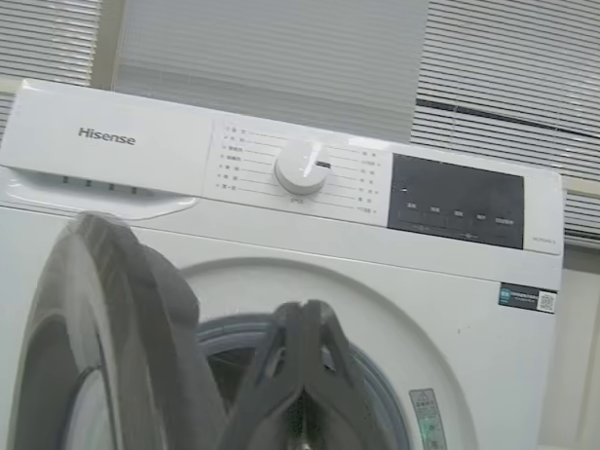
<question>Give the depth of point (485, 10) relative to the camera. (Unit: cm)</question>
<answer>127.3 cm</answer>
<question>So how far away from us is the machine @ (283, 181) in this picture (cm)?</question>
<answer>47.5 cm</answer>
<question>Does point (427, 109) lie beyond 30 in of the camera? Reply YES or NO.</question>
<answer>YES</answer>
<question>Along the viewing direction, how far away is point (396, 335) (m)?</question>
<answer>0.487 m</answer>
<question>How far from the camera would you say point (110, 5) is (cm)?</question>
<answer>119.3 cm</answer>
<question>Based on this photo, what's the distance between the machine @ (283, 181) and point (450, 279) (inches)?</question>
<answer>7.7 in</answer>
